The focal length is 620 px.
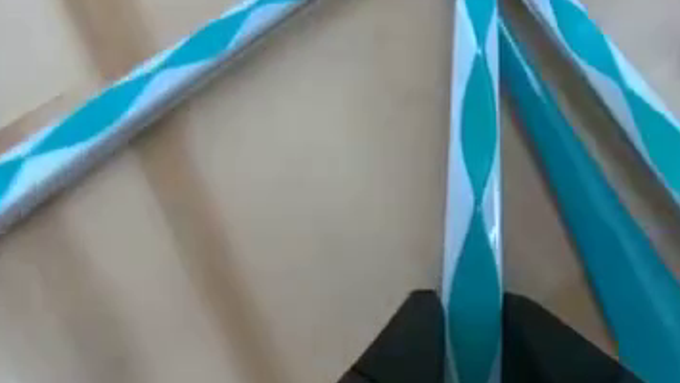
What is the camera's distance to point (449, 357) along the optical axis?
95mm

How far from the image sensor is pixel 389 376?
0.236 ft

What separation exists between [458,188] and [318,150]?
0.025 m

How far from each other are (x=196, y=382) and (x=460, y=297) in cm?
4.9

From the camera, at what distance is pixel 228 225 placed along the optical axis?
0.109 m

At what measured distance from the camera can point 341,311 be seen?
0.345 feet

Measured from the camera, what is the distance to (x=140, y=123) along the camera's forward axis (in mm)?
110

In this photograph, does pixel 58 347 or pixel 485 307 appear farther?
pixel 58 347

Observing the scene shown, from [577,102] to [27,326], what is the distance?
0.104 meters

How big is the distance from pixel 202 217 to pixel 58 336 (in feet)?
0.112

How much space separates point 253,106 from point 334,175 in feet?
0.059

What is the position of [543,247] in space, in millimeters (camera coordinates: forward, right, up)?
(98, 33, -9)

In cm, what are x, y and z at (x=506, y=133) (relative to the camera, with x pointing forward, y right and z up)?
(10.2, 2.8, 1.0)

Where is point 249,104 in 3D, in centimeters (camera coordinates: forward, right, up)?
(10.8, -1.5, 1.5)

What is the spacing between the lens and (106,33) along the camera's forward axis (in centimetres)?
11.3

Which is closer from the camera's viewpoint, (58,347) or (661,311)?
(661,311)

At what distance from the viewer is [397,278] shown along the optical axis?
4.06 inches

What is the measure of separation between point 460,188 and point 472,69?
19mm

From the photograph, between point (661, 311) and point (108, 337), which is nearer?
point (661, 311)

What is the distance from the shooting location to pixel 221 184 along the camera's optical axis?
110mm

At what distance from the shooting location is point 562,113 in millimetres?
98
